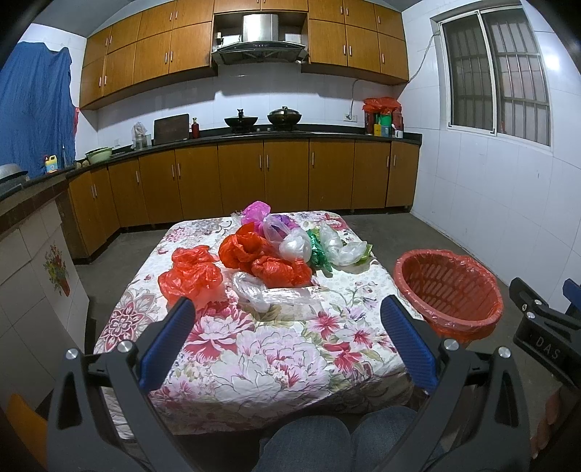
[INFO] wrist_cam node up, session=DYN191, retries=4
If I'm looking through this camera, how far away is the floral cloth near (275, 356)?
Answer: Estimated at 266 millimetres.
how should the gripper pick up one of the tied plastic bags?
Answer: Pinch it gently by the knotted top and lift slowly so the thin plastic doesn't tear.
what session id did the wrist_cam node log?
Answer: DYN191
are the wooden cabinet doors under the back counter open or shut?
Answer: shut
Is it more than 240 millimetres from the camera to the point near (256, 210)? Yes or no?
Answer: yes
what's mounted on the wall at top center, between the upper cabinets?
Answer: a range hood
